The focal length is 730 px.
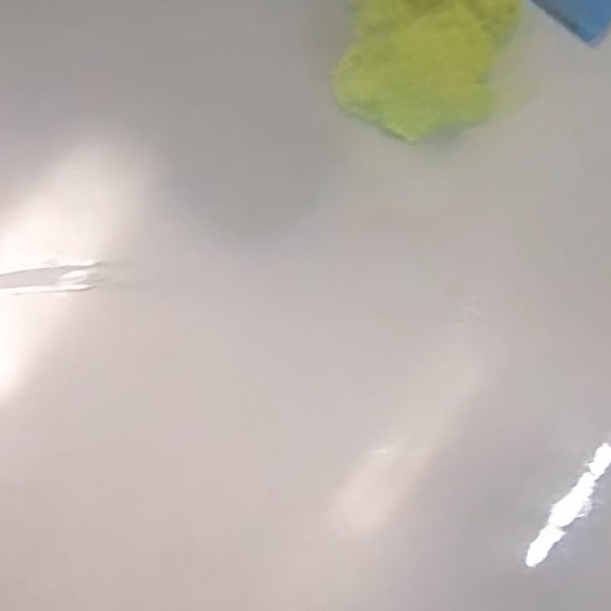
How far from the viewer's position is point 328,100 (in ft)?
1.740

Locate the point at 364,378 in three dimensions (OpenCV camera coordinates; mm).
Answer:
(46, 58, 581)

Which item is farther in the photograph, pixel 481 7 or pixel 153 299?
pixel 153 299

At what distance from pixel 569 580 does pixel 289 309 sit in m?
0.294

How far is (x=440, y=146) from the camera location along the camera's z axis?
1.687 ft

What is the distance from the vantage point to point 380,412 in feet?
1.909

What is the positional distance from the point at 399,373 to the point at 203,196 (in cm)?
20.6

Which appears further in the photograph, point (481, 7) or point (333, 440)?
point (333, 440)

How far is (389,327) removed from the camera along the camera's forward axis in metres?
0.570

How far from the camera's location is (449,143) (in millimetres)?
514

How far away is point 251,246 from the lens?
567mm

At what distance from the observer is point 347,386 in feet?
1.916

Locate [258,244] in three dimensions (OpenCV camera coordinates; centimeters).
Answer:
(-3.7, -4.7, 56.6)

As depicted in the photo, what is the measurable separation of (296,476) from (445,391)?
13.6 cm

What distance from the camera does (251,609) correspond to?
1.849 ft

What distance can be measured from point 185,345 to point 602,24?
1.333 ft

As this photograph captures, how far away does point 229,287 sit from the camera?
574 mm

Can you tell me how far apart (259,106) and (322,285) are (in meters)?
0.145

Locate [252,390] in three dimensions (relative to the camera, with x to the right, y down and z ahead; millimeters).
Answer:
(-43, 68, 586)

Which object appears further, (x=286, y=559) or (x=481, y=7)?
(x=286, y=559)

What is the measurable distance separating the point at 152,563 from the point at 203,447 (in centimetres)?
9.3
